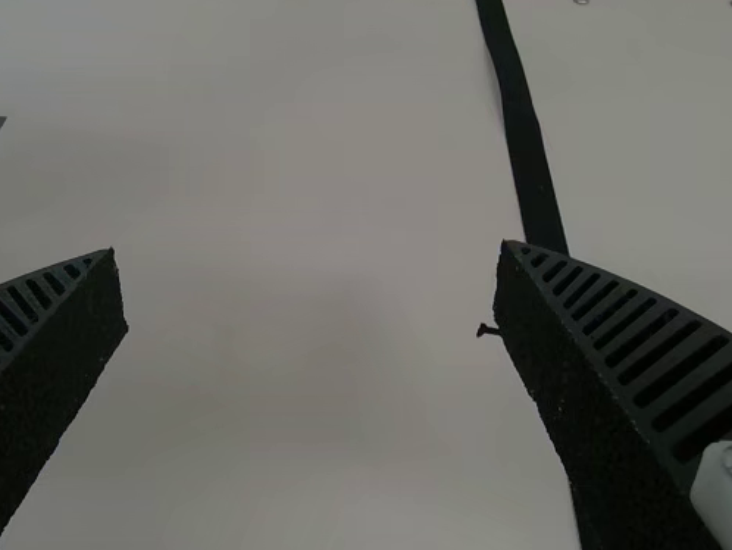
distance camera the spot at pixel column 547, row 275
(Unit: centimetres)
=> It's about 10.5cm away.
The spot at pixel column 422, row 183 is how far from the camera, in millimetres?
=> I'd estimate 375mm.
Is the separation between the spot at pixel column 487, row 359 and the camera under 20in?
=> Yes.
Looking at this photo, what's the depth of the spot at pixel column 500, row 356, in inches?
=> Close to 12.0in.
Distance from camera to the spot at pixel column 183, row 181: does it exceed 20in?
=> No.
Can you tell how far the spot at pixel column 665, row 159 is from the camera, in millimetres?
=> It's about 394mm away.
